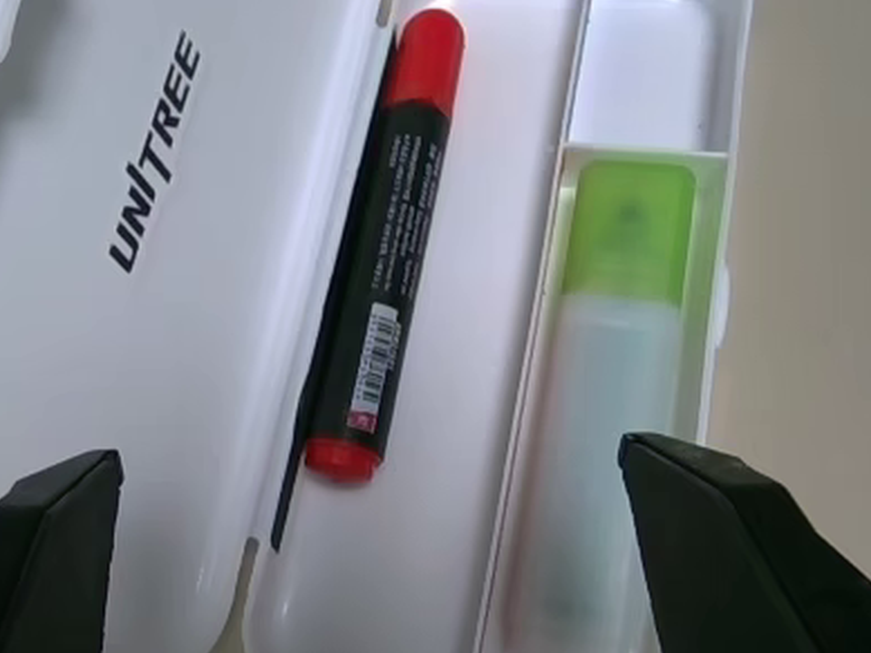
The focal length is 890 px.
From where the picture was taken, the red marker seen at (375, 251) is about 7.9 inches away.
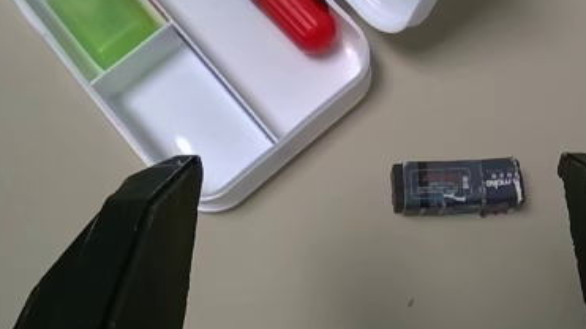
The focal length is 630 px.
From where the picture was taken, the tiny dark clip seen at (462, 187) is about 8.0 inches away.
